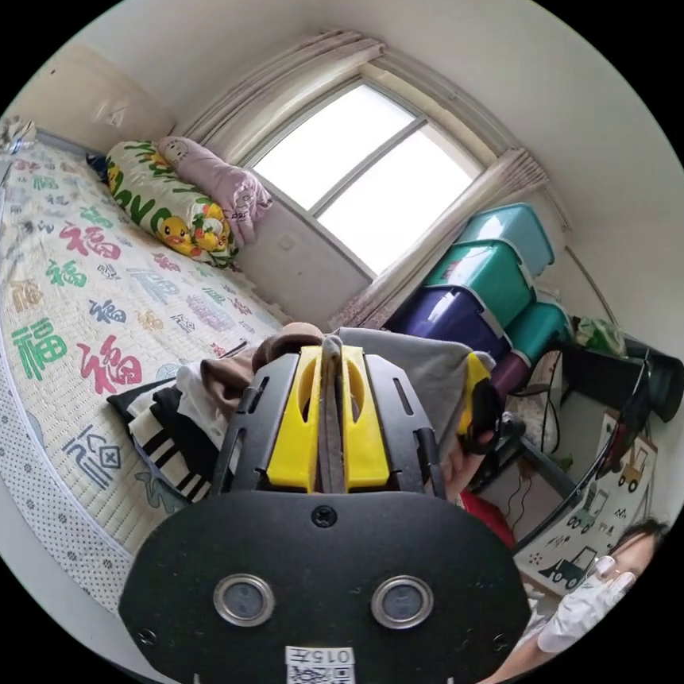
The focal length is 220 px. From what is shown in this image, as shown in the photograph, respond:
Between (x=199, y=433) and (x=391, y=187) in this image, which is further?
(x=391, y=187)

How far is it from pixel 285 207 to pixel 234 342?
1.252 m

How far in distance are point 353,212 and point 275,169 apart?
2.773 feet

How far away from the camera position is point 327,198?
5.465 ft

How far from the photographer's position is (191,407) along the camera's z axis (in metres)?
0.248

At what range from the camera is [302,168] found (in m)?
1.617

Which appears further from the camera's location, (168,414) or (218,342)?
(218,342)

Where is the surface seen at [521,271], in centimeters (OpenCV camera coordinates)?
(95.8, -37.1, 92.9)

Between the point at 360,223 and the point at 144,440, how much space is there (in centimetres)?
193.8

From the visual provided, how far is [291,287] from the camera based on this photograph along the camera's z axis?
5.205 feet

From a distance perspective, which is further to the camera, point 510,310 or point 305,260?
point 305,260

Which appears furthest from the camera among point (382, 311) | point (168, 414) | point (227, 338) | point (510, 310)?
point (382, 311)

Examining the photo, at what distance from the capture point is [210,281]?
38.37 inches

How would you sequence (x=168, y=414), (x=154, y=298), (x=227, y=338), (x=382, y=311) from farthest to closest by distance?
(x=382, y=311) → (x=227, y=338) → (x=154, y=298) → (x=168, y=414)

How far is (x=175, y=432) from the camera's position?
245 millimetres

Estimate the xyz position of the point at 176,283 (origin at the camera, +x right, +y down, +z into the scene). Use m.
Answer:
(-0.630, -0.227, 0.691)

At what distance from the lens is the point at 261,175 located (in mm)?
1608

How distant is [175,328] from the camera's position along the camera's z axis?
516 mm

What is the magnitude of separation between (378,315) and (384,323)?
0.231 feet

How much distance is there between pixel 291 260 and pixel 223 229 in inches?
21.94

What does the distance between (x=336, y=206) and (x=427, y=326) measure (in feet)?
4.345

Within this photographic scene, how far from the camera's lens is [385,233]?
1.729 meters

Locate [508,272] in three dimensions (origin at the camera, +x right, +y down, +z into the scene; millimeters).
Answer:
(873, -360, 944)
